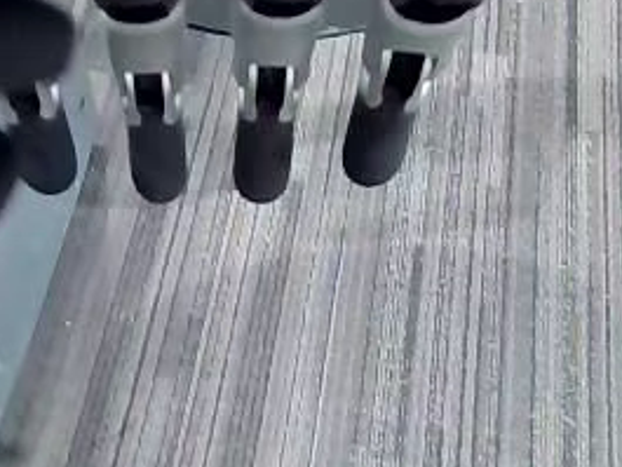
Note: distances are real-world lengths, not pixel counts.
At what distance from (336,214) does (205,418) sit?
0.777 ft

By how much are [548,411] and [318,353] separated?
0.198 meters

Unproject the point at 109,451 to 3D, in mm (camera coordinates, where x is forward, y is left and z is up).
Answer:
(592, 171, -184)

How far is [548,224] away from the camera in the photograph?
2.353 ft

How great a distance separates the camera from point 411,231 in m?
0.711

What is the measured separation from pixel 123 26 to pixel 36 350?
544 mm

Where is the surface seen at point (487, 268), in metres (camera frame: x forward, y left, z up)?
(0.689, -0.160, -0.034)

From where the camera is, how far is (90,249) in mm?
697

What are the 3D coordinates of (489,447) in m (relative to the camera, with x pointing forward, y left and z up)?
(0.597, -0.147, -0.176)

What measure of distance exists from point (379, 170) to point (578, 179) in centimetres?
60.7

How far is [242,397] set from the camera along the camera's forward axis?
24.35 inches

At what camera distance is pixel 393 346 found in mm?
646

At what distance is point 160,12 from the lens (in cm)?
15.7

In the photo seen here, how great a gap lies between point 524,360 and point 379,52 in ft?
1.765

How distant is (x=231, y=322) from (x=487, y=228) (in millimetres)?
257

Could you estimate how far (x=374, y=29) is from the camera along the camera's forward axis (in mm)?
146

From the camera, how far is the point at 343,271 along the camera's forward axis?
0.686 m

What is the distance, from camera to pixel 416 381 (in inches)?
24.71
